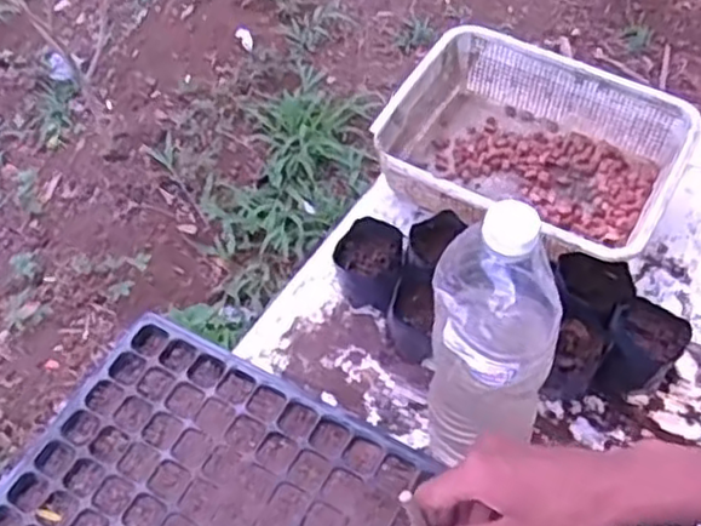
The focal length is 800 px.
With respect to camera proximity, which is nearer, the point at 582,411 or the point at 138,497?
the point at 138,497

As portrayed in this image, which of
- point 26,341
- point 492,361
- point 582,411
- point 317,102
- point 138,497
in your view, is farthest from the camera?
point 317,102

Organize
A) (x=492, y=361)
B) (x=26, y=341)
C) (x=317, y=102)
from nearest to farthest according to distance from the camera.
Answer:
(x=492, y=361) → (x=26, y=341) → (x=317, y=102)

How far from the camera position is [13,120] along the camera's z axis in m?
2.115

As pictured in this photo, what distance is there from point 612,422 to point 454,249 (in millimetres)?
310

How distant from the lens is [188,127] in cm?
186.0

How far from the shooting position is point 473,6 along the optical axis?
2222mm

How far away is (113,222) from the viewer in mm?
1714

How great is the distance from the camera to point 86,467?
2.189 ft

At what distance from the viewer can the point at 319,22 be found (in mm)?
2162

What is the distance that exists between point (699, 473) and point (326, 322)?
0.406 metres

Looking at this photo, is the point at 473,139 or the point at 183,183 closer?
the point at 473,139

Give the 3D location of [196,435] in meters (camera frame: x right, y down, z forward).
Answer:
(-0.130, 0.145, 0.679)

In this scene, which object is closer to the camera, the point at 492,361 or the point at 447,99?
the point at 492,361

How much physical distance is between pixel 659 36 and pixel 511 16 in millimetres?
398

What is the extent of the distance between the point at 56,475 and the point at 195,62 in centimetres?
152.5

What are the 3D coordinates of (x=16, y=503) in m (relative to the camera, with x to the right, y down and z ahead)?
(-0.271, 0.195, 0.656)

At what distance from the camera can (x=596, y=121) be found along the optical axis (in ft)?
2.883

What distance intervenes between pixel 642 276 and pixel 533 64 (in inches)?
10.47

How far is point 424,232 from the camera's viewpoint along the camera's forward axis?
784 millimetres

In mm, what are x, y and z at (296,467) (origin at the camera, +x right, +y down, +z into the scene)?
(-44, 167, 656)

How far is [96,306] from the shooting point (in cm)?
158.8

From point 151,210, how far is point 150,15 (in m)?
0.772
